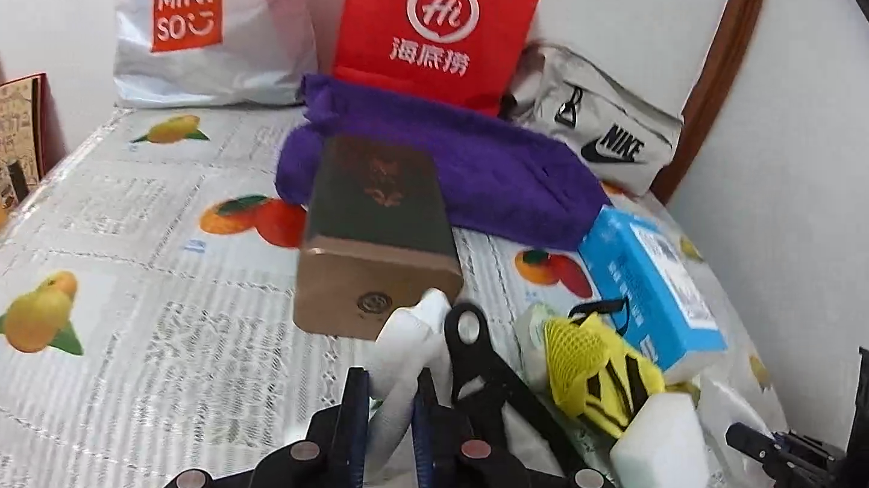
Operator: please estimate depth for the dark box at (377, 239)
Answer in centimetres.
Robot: It's about 17.3 centimetres away.
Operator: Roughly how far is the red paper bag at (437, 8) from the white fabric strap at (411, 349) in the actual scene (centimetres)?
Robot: Looks like 41.0 centimetres.
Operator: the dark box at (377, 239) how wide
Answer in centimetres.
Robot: About 7.5 centimetres across.
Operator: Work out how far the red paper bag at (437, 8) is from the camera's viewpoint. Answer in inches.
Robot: It's 13.4 inches away.
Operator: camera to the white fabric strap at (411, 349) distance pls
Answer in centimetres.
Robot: 12.3 centimetres from the camera.
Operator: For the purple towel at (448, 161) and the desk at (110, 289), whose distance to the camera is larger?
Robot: I think the purple towel.
